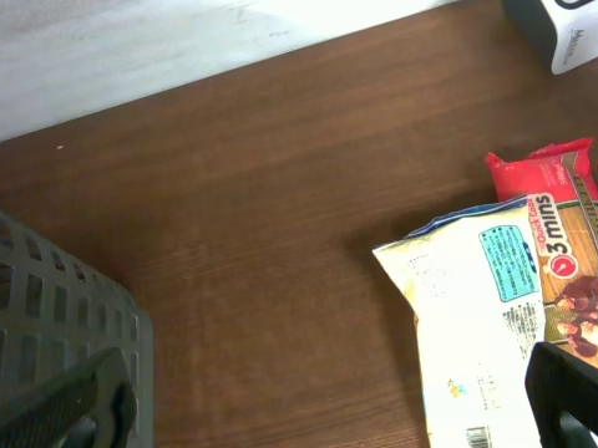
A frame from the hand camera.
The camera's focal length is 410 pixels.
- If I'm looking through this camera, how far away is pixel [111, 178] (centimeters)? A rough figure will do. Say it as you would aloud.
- forty-nine centimetres
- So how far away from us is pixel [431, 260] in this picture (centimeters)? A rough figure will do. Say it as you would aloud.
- thirty-two centimetres
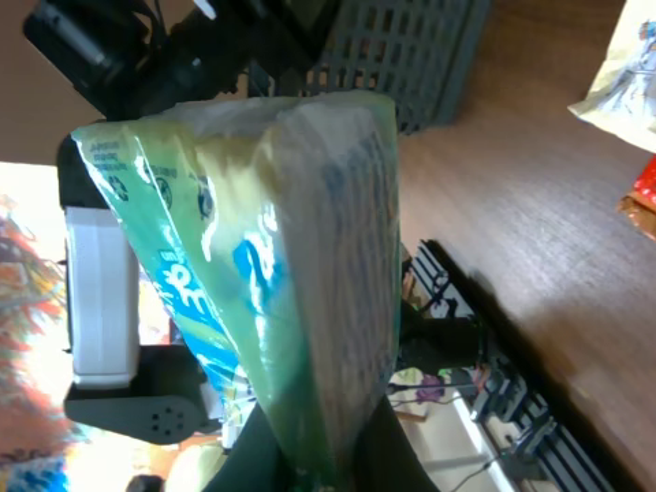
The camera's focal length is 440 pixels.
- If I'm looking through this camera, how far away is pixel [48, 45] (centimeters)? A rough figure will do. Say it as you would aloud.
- thirty-two centimetres
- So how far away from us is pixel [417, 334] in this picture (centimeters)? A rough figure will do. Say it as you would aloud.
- fifty centimetres
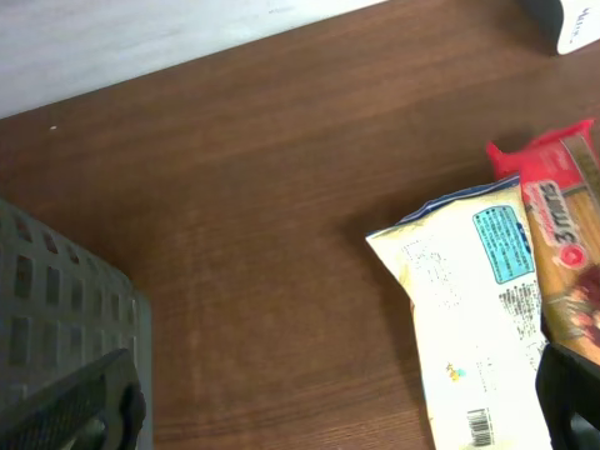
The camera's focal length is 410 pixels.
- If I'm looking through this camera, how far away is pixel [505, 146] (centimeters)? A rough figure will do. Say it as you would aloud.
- thirty-eight centimetres
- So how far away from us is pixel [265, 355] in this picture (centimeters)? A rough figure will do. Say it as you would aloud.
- thirty-six centimetres
